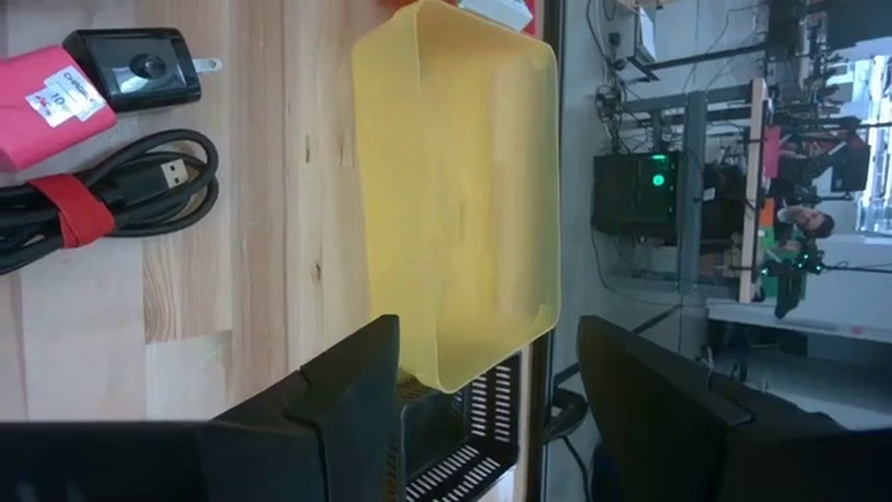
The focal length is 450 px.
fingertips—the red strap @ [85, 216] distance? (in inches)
6.9 in.
